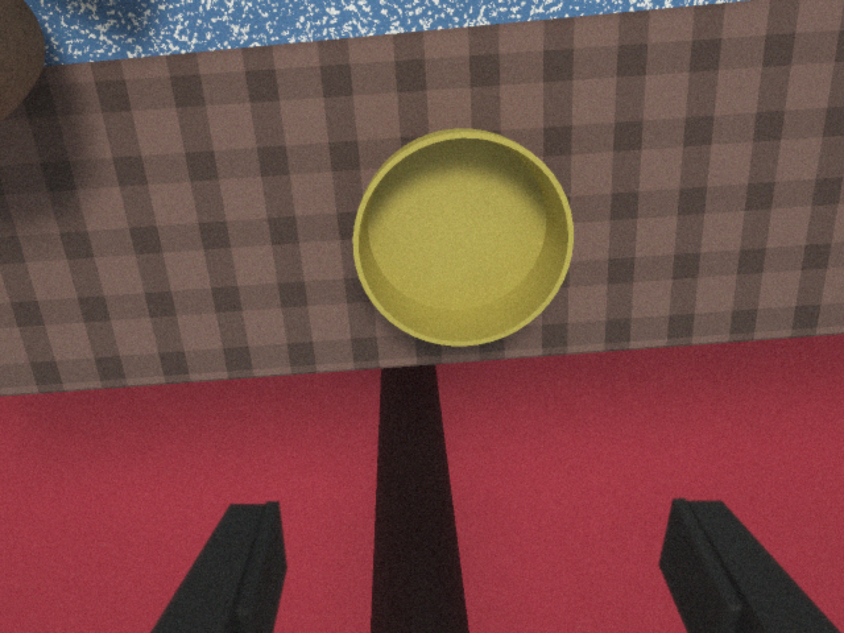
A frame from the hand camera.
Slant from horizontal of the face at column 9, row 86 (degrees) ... 82
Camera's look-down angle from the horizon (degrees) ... 68
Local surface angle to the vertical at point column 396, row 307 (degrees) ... 4
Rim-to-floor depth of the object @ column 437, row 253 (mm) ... 31
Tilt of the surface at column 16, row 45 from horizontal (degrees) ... 80
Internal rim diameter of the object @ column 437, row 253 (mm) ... 89
